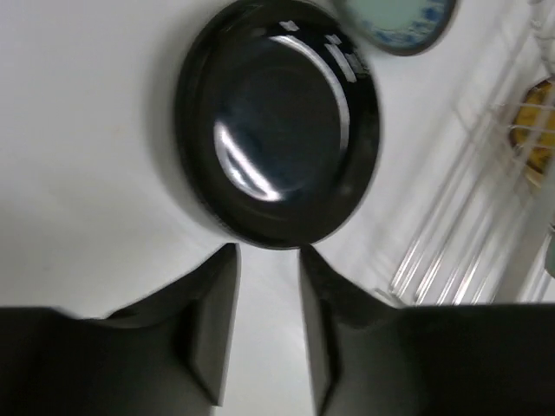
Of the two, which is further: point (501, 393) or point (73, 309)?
point (73, 309)

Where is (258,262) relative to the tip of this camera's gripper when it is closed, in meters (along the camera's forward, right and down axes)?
(0.076, -0.008, 0.016)

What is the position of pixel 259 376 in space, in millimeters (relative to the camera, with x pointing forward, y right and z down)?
(240, -14, 116)

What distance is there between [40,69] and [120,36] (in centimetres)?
3.9

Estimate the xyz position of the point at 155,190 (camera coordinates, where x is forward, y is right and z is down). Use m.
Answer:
(0.183, -0.067, -0.012)

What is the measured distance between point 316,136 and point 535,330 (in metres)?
0.207

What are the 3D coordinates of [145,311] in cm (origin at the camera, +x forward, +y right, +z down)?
(7.5, -3.0, 2.2)

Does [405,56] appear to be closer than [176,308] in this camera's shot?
No

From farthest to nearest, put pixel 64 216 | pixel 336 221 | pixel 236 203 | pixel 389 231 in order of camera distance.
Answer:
pixel 389 231, pixel 336 221, pixel 236 203, pixel 64 216

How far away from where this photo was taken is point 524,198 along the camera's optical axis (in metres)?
0.417

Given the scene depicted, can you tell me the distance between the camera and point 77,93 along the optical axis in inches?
6.20

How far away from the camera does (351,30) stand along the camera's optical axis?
234mm

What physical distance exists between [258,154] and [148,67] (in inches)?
3.01

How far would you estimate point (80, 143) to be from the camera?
0.161 meters

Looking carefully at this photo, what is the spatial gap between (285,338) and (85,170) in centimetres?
17.2

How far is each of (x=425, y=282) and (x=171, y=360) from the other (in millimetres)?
315

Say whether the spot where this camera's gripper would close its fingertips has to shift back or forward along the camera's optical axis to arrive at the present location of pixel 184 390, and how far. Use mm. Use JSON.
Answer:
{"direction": "back", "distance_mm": 76}

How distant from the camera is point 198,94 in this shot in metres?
0.177

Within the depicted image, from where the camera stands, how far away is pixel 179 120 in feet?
0.576

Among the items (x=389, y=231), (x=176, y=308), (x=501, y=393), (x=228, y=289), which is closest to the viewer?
(x=501, y=393)

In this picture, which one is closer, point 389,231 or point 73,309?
point 73,309

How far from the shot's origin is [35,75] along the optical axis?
14.9 centimetres

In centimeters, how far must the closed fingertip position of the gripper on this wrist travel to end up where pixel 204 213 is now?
6.5

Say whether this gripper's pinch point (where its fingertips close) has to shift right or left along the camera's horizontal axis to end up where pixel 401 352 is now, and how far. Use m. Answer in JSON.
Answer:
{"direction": "right", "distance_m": 0.020}

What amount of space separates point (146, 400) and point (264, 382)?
0.667 feet

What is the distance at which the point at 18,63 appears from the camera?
5.70 inches

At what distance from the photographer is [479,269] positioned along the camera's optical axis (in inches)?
15.20
